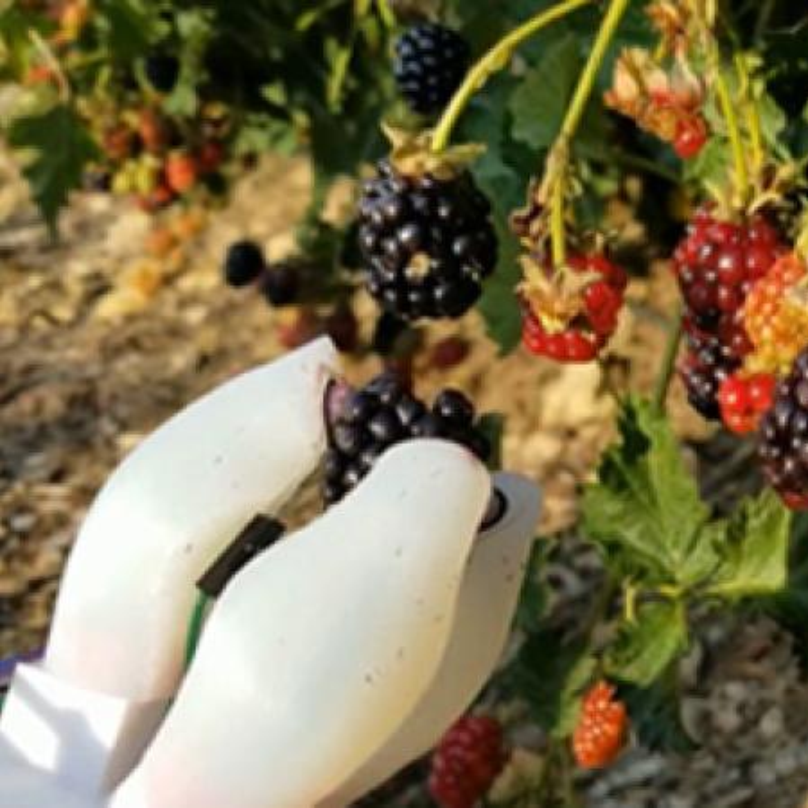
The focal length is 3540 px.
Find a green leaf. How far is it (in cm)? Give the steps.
Position in the image: (649, 503)
Edges: (622, 403), (670, 580)
Size in pixels = √((670 − 622)² + (580 − 403)²) = 183 px
Physical size ≈ 3.5 cm
Distance = focal length × physical size / size in pixels = 3540 × 3.5 / 183 = 67.7 cm
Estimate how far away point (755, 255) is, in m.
0.542
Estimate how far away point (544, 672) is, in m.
0.718
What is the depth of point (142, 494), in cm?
53.4
